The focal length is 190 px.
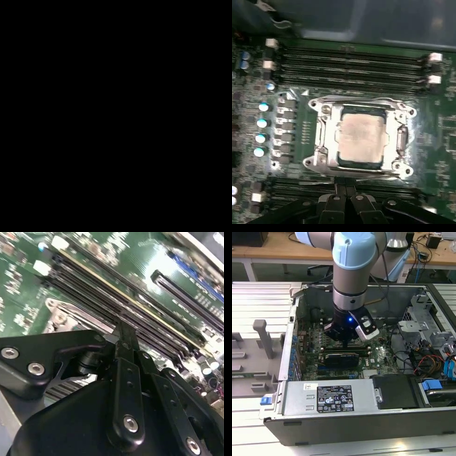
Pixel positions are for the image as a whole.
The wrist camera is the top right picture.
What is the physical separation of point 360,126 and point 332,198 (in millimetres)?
77

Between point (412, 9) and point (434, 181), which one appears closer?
point (412, 9)

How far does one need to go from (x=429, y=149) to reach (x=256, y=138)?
6.63 inches

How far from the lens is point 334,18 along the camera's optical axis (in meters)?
0.153

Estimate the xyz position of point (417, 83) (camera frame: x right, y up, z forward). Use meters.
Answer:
(0.071, 0.028, 0.183)

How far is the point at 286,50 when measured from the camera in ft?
0.579

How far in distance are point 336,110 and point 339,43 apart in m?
0.067

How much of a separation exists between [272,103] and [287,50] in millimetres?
54

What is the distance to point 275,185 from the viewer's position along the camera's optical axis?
168 millimetres

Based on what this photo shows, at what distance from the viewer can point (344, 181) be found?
0.150 m

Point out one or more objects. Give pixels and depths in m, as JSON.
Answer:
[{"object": "cpu", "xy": [359, 137], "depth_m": 0.171}]

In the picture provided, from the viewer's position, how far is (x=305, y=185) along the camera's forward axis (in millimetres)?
171

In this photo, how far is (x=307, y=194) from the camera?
0.168 m

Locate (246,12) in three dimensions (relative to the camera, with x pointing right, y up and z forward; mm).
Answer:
(-78, 80, 143)

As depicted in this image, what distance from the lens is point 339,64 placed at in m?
0.181

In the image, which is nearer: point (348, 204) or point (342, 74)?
point (348, 204)

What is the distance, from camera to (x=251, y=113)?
0.174 meters

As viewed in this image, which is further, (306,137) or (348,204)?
(306,137)
